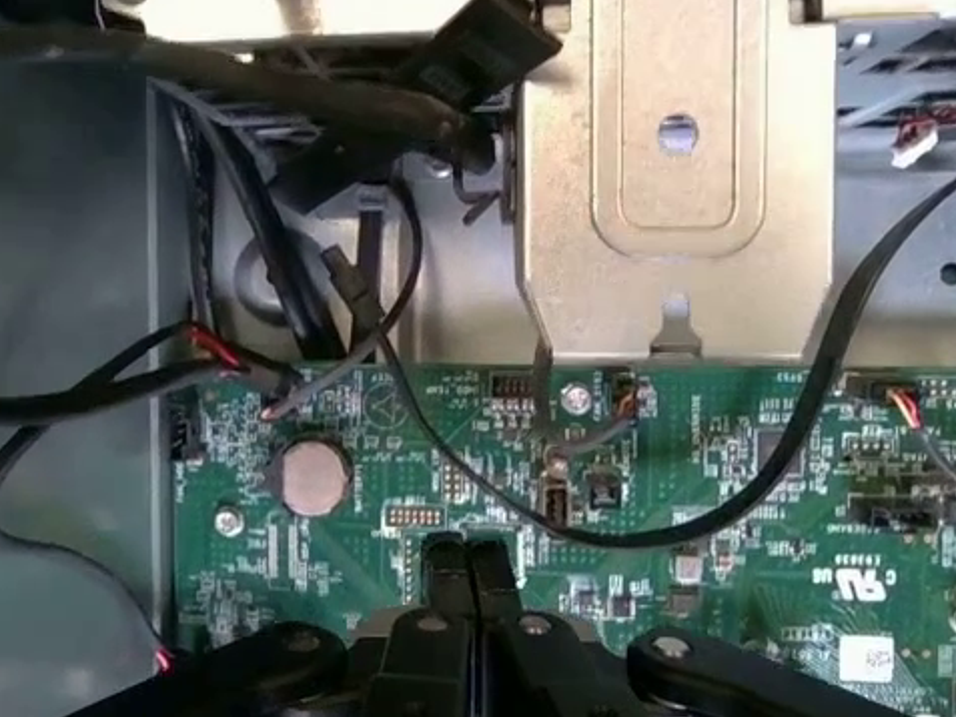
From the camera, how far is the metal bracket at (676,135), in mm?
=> About 123 mm.
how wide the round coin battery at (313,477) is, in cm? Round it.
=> About 2 cm.
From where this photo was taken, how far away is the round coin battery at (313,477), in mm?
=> About 210 mm.
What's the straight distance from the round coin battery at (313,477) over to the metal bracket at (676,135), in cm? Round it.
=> About 13 cm.
